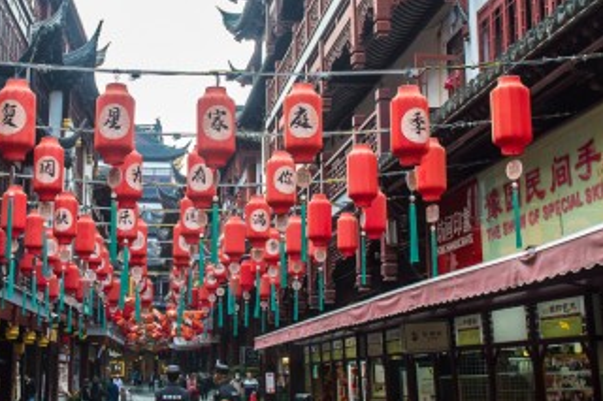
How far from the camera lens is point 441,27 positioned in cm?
2002

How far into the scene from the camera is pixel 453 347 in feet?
44.9

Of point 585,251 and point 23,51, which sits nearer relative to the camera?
point 585,251

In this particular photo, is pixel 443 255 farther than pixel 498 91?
Yes

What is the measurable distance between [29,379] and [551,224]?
27282 millimetres

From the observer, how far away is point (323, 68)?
973 inches

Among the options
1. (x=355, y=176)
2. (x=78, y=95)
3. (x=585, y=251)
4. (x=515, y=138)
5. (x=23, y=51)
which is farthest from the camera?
(x=78, y=95)

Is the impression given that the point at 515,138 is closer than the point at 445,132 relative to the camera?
Yes

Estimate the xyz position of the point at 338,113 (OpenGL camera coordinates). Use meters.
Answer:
(1.10, 2.68, -28.22)

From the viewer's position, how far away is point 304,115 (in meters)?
11.6

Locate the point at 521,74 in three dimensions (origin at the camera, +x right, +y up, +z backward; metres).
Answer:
(2.87, 1.67, -12.33)

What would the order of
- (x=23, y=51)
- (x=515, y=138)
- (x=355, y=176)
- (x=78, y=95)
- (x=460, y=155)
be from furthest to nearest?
(x=78, y=95) → (x=23, y=51) → (x=460, y=155) → (x=355, y=176) → (x=515, y=138)

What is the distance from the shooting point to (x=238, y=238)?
67.6 ft

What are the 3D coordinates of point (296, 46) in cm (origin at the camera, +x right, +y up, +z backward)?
(-18, 504, -2957)

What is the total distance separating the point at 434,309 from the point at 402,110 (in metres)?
4.03

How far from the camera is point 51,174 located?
42.6ft

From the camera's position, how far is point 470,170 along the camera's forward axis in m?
16.5

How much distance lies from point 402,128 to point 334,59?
11678 millimetres

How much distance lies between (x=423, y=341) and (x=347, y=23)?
876 cm

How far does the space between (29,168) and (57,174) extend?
1919 cm

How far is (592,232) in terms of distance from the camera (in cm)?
781

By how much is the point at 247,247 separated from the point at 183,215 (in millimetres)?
5974

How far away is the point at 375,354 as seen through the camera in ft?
57.9
